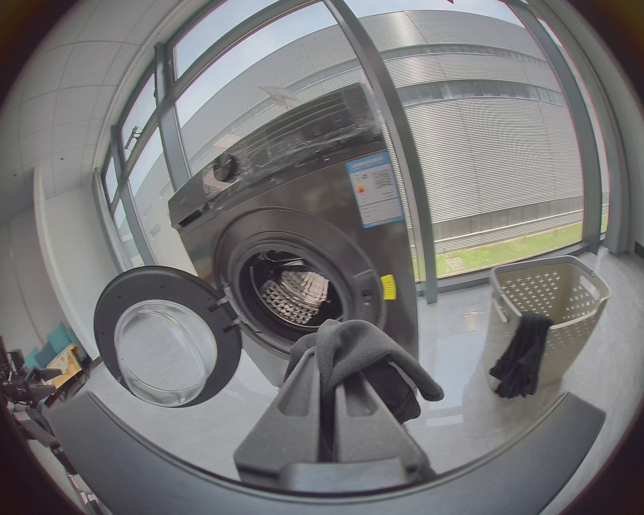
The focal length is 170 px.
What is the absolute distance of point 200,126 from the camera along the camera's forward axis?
0.979m

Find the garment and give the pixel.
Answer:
(355, 342)

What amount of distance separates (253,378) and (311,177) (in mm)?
923

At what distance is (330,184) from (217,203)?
0.829 feet

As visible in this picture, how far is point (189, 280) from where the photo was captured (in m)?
0.384

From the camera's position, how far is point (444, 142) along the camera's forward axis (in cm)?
62.8

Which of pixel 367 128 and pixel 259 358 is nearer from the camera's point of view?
pixel 367 128

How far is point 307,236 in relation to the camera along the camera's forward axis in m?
0.327

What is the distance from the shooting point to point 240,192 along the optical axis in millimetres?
314

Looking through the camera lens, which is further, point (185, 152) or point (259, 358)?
point (185, 152)

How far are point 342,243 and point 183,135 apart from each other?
5.664 ft

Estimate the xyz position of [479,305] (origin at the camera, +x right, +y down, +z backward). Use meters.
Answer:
(0.787, 0.249, -0.678)

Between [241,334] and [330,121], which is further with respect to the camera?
[241,334]

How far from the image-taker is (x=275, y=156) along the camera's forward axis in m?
0.266

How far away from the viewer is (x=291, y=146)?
0.254m

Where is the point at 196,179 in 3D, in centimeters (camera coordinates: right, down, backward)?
(-30.4, -18.6, -34.1)

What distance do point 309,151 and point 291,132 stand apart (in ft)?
0.157

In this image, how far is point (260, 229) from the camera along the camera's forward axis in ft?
1.148
